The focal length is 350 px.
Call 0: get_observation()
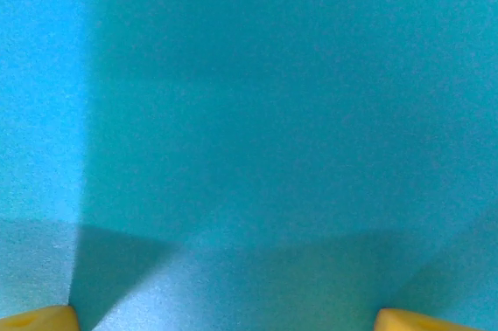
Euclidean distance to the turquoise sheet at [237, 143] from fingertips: 5 cm
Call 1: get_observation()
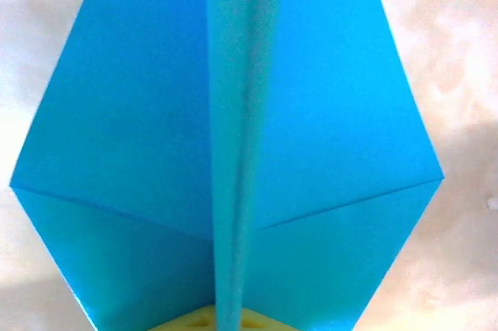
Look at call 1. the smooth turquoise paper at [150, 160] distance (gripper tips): 5 cm
